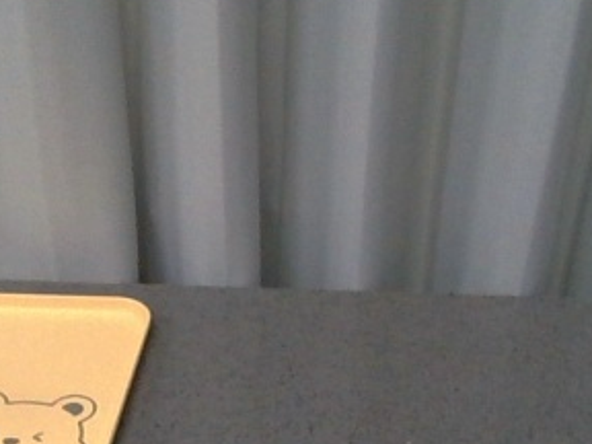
What distance is point [167, 360] from the camera at? Use cm. Roughly is fine. Just the number. 62
what is distance of point [284, 72] to the camera
Use cm. Roughly is fine. Just the number. 69
Distance of point [79, 165] from the lens? Use cm. Roughly is fine. Just the number. 67
Tell me the distance between the camera and point [9, 46]. Use cm. Roughly is fine. Just the number. 63
Checking: how far is point [9, 46] from point [284, 72]? Use cm. Roughly is fine. Just the number. 22
